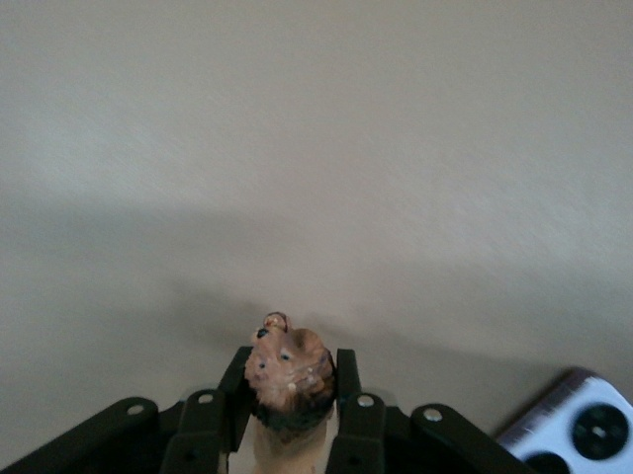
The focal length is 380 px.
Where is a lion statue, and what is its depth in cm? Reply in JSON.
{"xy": [289, 369], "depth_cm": 12.5}
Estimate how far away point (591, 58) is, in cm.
20.9
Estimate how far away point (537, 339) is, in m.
0.216
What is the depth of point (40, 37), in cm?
21.7
